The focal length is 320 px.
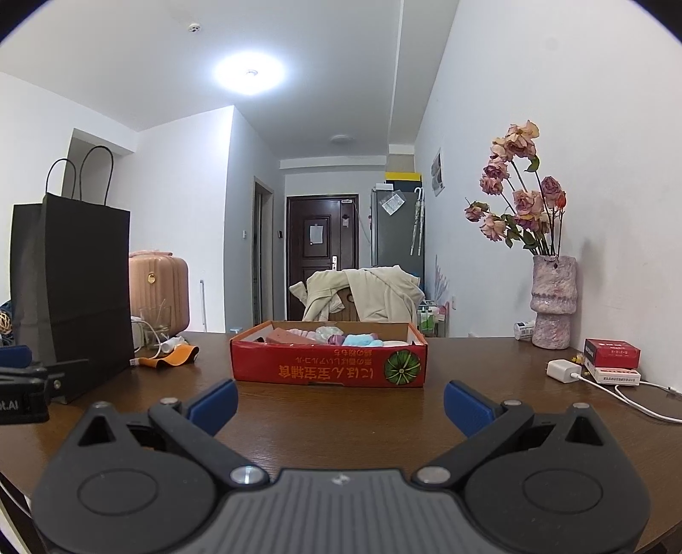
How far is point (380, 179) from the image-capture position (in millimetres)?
4692

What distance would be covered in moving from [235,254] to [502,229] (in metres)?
2.925

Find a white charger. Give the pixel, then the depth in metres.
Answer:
(562, 370), 0.446 metres

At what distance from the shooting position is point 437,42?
5.050ft

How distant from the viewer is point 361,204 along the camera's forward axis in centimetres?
480.1

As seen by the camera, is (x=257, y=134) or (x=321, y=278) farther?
(x=257, y=134)

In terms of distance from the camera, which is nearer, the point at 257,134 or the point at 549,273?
the point at 549,273

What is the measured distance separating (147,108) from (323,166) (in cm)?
280.4

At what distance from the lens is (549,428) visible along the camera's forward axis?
7.2 centimetres

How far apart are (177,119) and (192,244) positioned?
153.8cm

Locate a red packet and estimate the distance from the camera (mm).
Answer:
(612,352), 412 mm

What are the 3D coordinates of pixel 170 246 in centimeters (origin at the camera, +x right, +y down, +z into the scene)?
(-178.9, -63.9, 289.8)

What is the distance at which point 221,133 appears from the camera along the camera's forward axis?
2.732 m

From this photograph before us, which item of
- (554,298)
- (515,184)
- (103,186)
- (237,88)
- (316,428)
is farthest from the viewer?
(103,186)

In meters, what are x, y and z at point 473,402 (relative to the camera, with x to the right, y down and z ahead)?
(0.048, 0.035, 0.105)

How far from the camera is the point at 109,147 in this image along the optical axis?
100.20 inches

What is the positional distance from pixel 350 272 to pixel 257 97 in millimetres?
2465

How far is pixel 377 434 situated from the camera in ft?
1.125

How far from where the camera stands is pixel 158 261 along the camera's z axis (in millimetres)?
722
